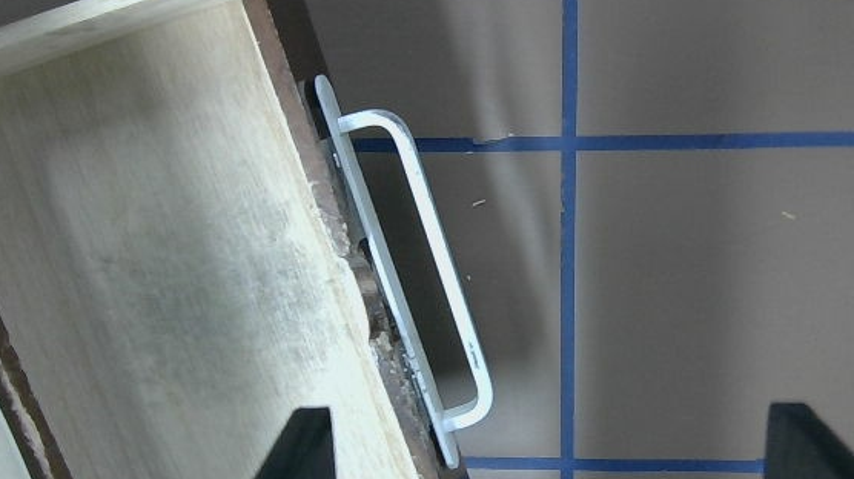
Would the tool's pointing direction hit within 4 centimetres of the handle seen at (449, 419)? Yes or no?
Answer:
no
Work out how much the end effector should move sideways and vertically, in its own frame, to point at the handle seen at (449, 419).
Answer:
left: 4.0 centimetres and down: 9.0 centimetres
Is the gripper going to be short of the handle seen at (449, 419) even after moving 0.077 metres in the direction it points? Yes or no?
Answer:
yes
